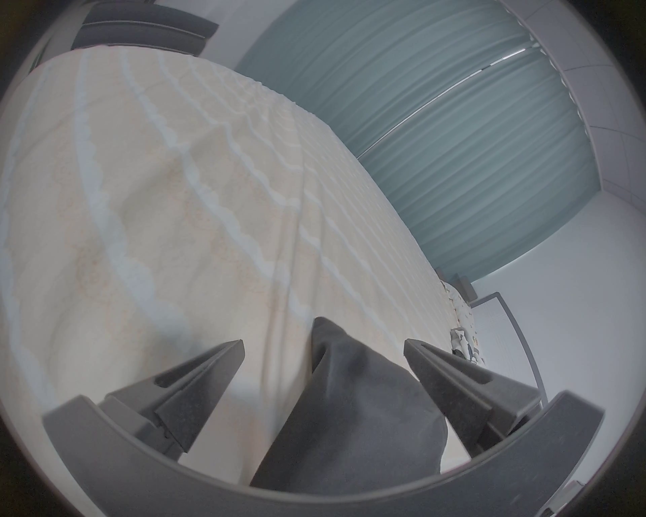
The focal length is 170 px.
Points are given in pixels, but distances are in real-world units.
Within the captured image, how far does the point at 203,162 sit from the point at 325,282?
0.531 feet

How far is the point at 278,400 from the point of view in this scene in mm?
83

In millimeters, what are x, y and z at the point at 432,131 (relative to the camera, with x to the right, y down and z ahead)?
(864, -995, 1036)

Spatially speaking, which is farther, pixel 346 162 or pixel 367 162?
pixel 367 162

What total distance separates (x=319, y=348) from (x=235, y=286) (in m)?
0.074

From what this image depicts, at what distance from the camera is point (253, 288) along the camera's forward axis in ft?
0.372

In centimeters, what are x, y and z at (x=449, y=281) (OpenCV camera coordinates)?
(137.5, 24.8, 162.2)

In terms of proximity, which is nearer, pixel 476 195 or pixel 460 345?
pixel 460 345

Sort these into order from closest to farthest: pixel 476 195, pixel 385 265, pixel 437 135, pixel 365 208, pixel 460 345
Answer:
pixel 385 265, pixel 365 208, pixel 460 345, pixel 437 135, pixel 476 195

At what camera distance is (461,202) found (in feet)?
4.008

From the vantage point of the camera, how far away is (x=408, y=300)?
36.0 centimetres

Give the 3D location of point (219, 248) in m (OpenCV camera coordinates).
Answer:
(-0.070, -0.007, 0.108)

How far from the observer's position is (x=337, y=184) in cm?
37.5

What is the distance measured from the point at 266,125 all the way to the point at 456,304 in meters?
1.479

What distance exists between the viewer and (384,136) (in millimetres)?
1178

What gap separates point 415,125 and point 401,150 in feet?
0.782

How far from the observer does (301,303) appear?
0.135 m

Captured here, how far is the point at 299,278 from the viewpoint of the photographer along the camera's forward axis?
14.8 centimetres

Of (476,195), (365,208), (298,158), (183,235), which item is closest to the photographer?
(183,235)

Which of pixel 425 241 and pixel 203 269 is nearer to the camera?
pixel 203 269

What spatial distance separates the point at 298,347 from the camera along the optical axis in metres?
0.113

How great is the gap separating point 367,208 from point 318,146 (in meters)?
0.231

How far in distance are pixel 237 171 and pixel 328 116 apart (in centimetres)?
153.8
